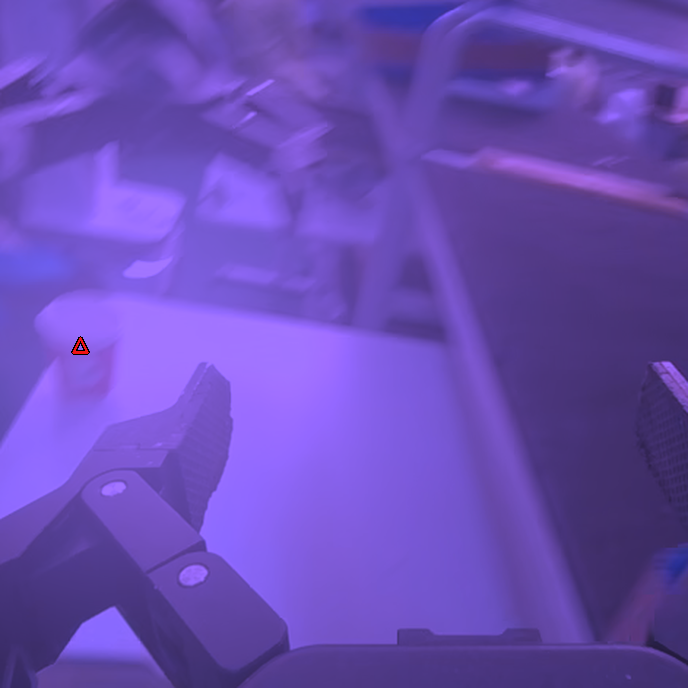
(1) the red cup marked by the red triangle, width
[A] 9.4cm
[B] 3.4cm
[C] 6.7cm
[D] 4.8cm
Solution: [A]
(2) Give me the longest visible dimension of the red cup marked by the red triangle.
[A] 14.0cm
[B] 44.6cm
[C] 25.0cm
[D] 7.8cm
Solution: [A]
